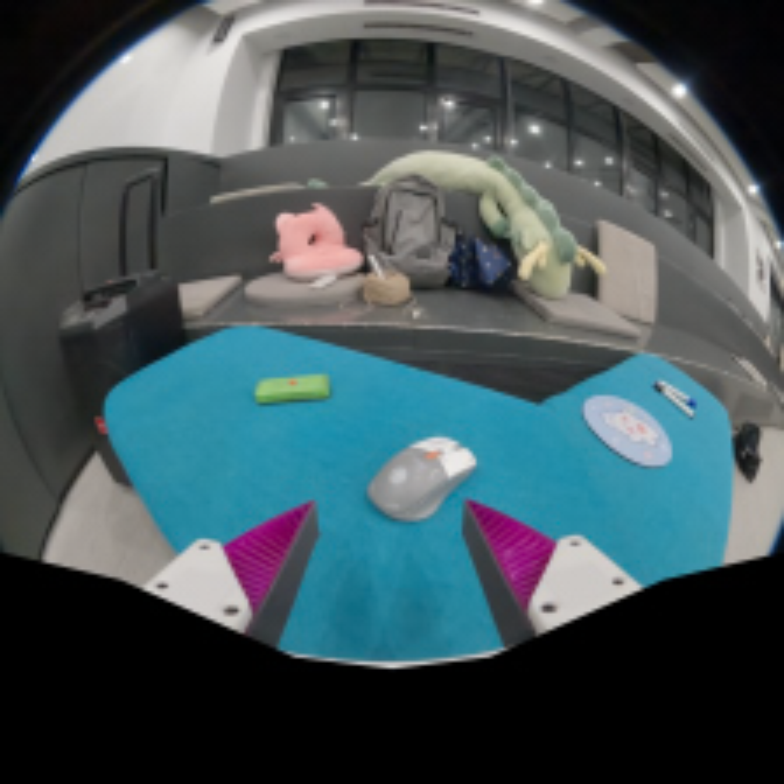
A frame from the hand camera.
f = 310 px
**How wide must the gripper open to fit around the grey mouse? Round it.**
6 centimetres

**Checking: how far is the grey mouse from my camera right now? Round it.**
28 centimetres

